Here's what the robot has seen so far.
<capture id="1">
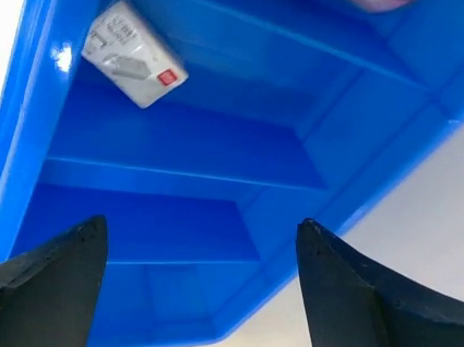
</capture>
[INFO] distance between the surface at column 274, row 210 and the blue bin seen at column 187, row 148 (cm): 10.8
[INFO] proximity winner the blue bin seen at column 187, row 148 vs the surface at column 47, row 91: surface at column 47, row 91
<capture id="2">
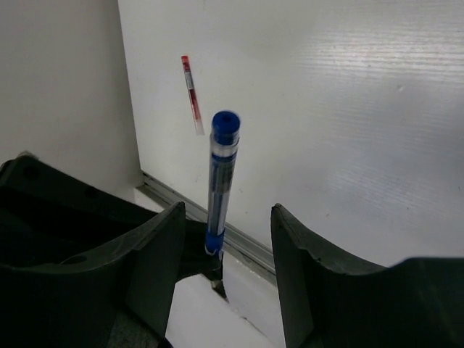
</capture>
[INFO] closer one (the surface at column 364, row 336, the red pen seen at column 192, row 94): surface at column 364, row 336
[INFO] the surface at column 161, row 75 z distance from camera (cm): 57.4
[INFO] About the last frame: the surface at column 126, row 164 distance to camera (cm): 80.1
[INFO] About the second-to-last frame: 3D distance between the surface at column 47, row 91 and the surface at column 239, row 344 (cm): 41.0
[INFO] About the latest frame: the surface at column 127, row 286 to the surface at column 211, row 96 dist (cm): 43.7
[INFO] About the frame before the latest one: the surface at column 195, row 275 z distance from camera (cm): 38.1
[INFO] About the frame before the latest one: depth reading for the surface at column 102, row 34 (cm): 18.7
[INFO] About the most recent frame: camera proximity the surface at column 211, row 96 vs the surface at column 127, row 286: surface at column 127, row 286
